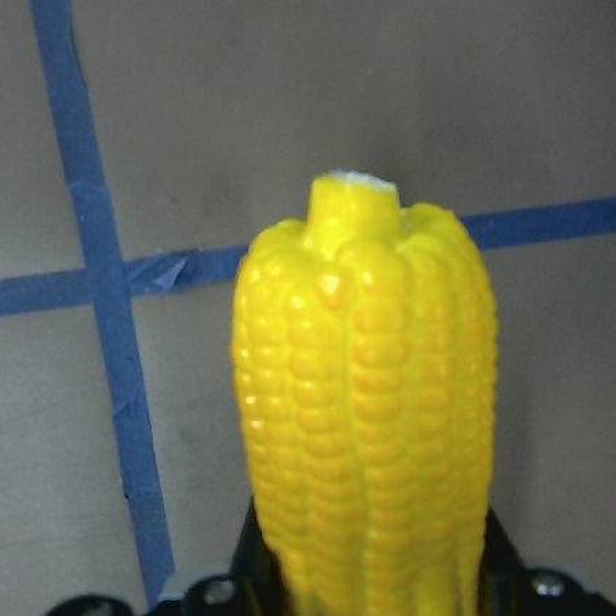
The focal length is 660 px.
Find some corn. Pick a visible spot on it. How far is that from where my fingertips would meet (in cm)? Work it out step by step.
Where the fingertips would meet: pixel (366, 530), depth ≈ 16.0 cm
Corn: pixel (366, 320), depth ≈ 9.9 cm
Ahead = object depth - fingertip depth = 9.9 - 16.0 = -6.1 cm
Right of the fingertips ≈ -0.5 cm
Down from the fingertips ≈ -5.4 cm
Straight-line distance = √(ahead² + right² + down²) = √((-6.1)² + (-0.5)² + (-5.4)²) = 8.2 cm
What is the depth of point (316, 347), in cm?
10.1
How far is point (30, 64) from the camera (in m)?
0.167
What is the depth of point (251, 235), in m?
0.180
